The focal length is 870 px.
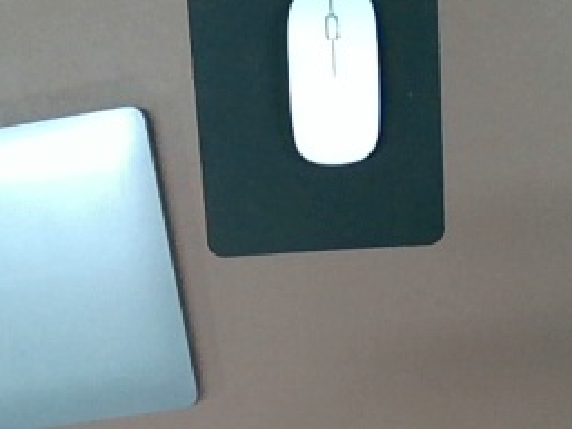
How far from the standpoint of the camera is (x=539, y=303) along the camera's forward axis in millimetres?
604

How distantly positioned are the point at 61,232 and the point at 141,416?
0.14m

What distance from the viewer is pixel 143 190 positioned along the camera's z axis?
595 millimetres

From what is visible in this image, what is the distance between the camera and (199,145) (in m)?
0.60

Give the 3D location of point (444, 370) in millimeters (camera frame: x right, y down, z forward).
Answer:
(114, 113, 611)

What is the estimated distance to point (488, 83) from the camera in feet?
1.95

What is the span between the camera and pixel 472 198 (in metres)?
0.60

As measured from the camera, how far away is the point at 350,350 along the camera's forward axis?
0.61 m

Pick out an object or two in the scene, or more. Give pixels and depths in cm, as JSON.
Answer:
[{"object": "white mouse", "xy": [330, 74], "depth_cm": 57.5}]

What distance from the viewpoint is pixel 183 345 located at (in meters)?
0.61

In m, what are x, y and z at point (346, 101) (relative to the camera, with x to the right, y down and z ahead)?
(0.039, -0.072, 0.577)

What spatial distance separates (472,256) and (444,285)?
1.12 inches

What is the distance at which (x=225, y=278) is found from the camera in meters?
0.61

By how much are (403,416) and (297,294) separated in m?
0.12

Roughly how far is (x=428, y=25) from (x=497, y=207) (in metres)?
0.13
